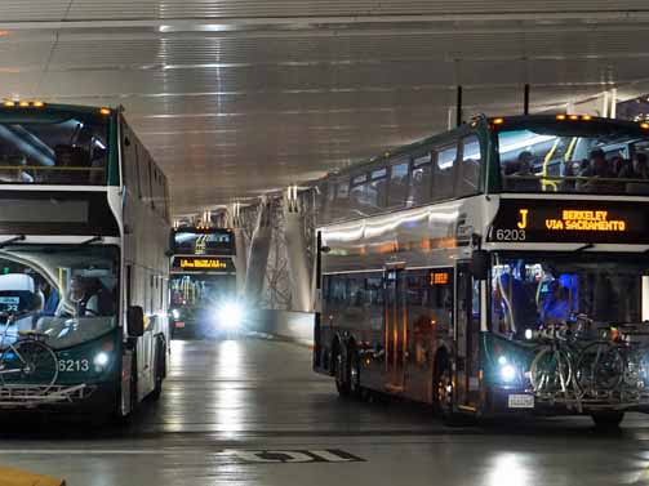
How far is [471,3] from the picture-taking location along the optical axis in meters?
21.3

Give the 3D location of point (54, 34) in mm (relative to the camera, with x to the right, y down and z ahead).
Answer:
(-4354, -3375, 23290)

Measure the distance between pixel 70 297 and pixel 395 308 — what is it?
5.81 m

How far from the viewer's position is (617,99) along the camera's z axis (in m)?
31.9

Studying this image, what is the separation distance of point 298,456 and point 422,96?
681 inches

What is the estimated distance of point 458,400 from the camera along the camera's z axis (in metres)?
18.3

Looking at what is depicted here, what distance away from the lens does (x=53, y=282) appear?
17099mm

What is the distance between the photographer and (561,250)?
17.4m

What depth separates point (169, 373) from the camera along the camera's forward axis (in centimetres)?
3212

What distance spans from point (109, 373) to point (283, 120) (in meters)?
19.0

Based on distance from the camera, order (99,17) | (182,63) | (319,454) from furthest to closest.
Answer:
1. (182,63)
2. (99,17)
3. (319,454)

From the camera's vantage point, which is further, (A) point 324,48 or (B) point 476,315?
(A) point 324,48

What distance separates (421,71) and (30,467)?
50.2 ft

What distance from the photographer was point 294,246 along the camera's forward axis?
205 feet

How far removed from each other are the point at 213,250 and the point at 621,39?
28.7 metres

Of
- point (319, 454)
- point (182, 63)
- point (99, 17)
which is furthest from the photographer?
point (182, 63)

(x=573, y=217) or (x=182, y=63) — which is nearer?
(x=573, y=217)

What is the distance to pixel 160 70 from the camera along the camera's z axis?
27.5 metres

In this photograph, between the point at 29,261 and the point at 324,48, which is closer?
the point at 29,261

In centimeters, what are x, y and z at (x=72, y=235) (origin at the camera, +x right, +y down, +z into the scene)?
(-299, -9, 1711)

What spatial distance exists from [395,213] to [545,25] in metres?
4.07

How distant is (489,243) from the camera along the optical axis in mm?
17299

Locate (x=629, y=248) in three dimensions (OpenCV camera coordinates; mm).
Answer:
(3725, 63, 17537)
